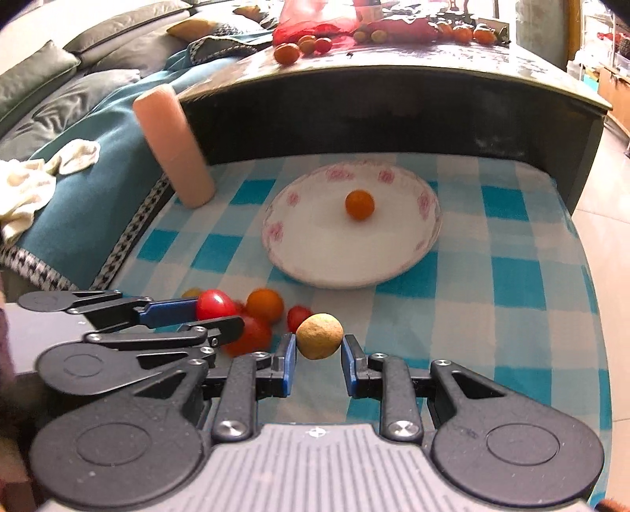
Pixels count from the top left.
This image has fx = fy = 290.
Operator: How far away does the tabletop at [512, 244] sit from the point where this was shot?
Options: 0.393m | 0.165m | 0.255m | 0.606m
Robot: 0.255m
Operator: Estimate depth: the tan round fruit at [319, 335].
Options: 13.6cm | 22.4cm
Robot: 13.6cm
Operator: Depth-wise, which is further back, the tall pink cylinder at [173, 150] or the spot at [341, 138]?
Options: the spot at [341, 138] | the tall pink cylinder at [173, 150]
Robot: the spot at [341, 138]
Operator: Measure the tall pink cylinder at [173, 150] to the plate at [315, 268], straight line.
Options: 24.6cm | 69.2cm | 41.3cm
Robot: 24.6cm
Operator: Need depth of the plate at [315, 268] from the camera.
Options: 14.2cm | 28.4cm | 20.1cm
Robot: 28.4cm
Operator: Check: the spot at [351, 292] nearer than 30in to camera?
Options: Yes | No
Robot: Yes
